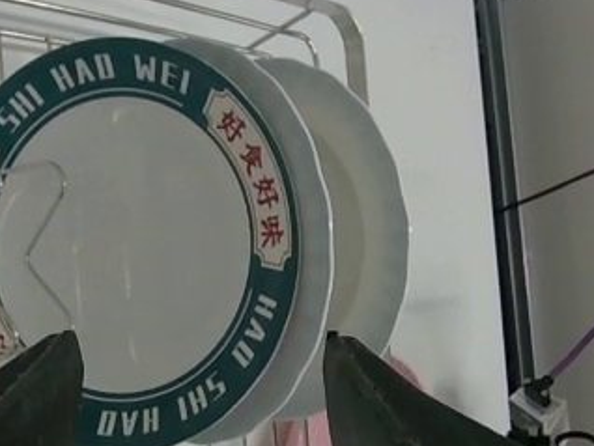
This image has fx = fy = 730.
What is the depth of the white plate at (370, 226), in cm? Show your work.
Physical size ≈ 13.2 cm
Edges: (314, 68), (388, 345)
Size in pixels = sqrt((388 - 314)^2 + (345 - 68)^2) = 287 px
Depth = focal length * physical size / size in pixels = 730 * 13.2 / 287 = 33.6 cm
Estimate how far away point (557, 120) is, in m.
0.940
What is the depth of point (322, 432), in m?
0.547
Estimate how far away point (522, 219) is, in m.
0.974
